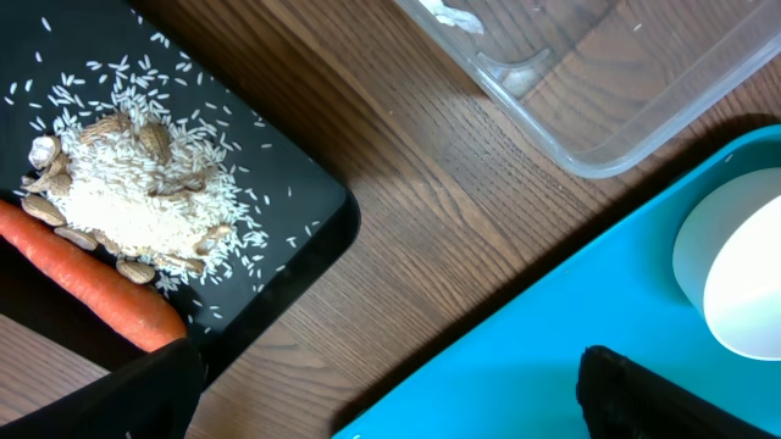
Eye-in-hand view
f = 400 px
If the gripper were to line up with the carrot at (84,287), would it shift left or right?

Left.

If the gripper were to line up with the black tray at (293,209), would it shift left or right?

Left.

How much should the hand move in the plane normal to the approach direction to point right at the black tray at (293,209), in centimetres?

Left 6.0 cm; down 2.8 cm.

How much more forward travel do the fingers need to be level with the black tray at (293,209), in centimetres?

About 14.9 cm.

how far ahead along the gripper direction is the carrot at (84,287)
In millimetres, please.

About 121 mm.

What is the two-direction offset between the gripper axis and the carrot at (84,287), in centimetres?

Left 18.3 cm; down 6.7 cm.

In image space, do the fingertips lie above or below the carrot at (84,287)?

Below.

